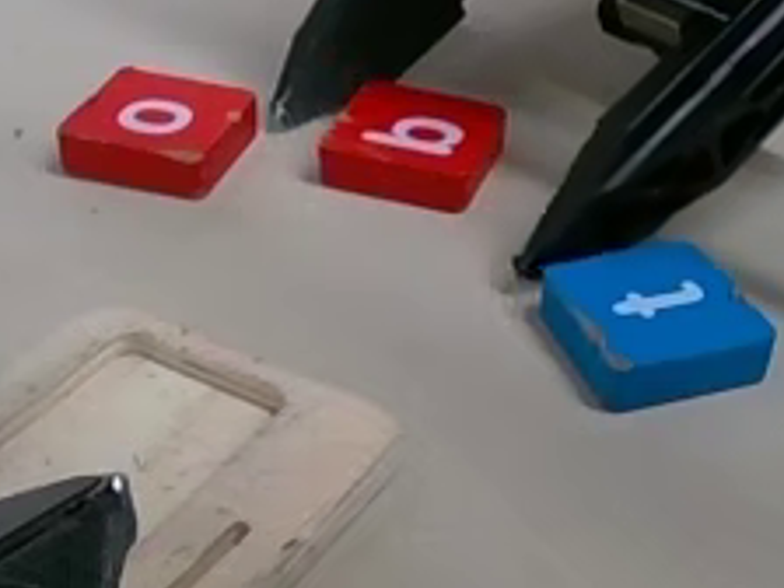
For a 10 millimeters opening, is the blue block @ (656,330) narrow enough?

no

